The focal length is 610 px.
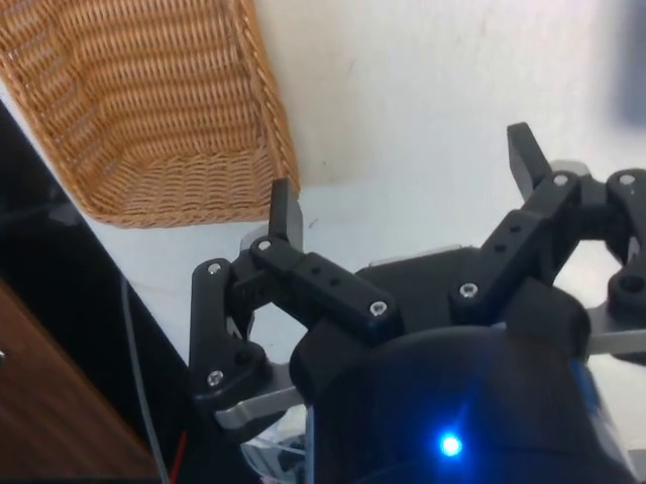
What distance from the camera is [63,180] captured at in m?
0.505

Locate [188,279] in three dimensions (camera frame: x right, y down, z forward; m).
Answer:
(-0.151, 0.030, 0.679)

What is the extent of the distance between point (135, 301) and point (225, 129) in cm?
29.8

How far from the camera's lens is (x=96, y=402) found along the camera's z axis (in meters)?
0.958

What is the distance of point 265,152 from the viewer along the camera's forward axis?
0.520 m

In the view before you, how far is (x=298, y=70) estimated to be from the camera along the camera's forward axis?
48.2 cm

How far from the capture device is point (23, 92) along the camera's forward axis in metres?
0.455

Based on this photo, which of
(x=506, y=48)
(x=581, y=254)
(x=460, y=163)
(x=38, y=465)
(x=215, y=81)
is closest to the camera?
(x=506, y=48)

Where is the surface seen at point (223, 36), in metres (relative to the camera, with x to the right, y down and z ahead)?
(-0.075, -0.160, 0.458)

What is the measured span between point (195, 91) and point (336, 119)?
0.116 meters

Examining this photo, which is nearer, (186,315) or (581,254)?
(581,254)

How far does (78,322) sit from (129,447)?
0.271 m

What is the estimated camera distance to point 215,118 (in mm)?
510

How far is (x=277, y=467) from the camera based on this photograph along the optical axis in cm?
97.1

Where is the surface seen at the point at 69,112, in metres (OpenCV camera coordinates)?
(-0.203, -0.112, 0.492)

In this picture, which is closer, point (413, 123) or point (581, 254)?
point (413, 123)

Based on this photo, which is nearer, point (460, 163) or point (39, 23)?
point (39, 23)

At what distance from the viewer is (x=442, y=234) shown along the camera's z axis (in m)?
0.585

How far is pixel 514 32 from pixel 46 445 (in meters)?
1.014

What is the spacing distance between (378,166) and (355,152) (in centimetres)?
2.4

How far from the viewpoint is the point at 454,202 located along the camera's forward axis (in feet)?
1.825

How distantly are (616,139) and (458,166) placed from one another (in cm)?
12.4

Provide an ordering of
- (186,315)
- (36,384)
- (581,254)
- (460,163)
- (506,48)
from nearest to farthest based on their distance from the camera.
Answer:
(506,48)
(460,163)
(581,254)
(186,315)
(36,384)
